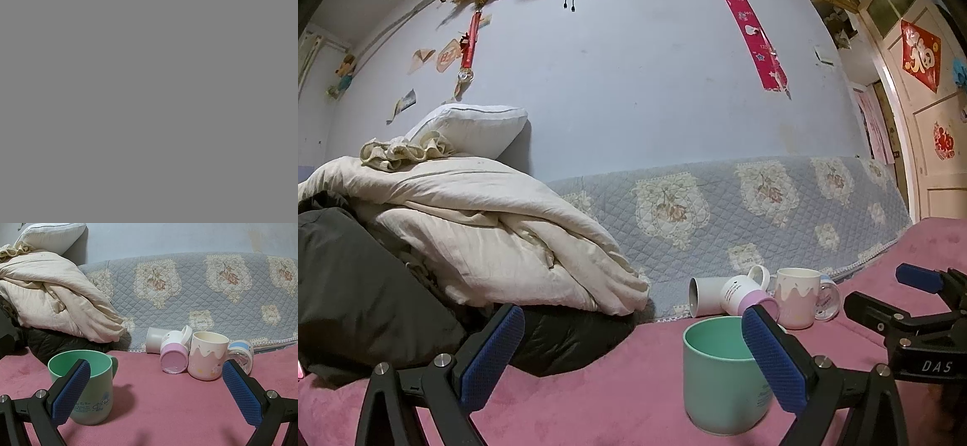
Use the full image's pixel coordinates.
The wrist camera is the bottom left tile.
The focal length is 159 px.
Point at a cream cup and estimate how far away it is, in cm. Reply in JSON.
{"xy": [207, 357], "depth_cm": 29.9}
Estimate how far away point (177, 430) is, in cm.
17.8
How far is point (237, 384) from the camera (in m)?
0.08
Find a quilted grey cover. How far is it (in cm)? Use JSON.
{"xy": [221, 295], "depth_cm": 56.6}
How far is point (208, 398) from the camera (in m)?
0.25
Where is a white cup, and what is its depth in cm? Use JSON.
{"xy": [154, 340], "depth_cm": 44.5}
